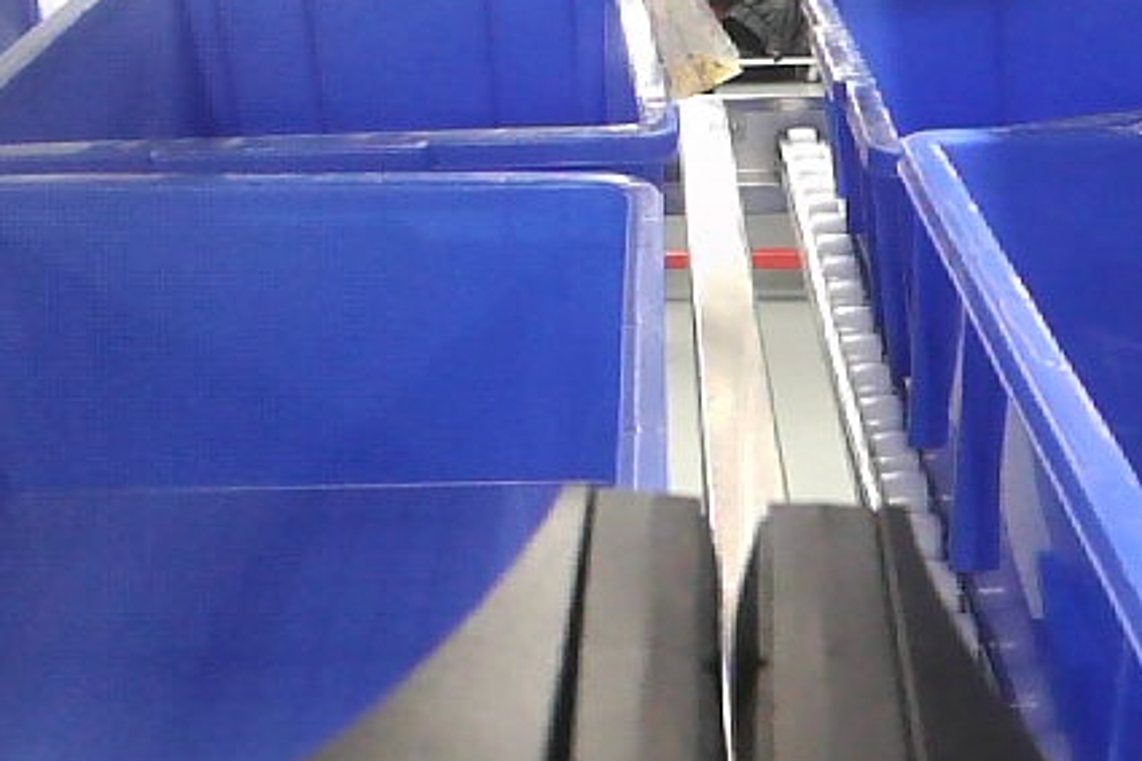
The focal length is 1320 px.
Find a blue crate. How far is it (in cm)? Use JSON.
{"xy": [350, 47], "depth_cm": 103.5}
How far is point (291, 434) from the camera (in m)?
0.624
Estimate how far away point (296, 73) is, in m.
1.040
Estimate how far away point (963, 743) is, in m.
0.086
